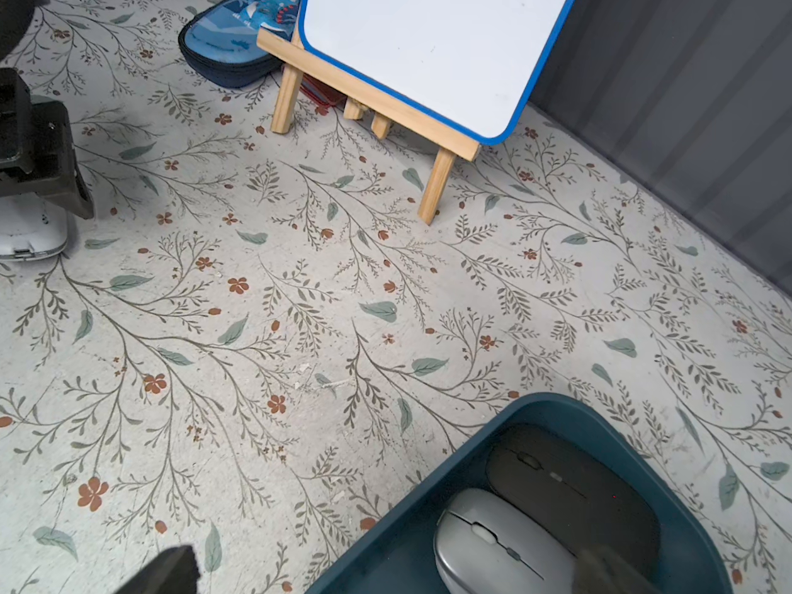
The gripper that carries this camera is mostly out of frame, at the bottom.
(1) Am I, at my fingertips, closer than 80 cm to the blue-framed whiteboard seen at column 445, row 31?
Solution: yep
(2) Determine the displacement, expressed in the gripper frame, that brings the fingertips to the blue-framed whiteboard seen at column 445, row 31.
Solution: 3.9 cm to the right / 13.6 cm up / 33.3 cm forward
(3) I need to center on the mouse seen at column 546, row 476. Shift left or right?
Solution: right
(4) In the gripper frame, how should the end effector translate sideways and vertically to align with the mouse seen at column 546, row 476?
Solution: 9.8 cm to the right / 11.3 cm down
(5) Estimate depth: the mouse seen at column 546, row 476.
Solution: approximately 27.3 cm
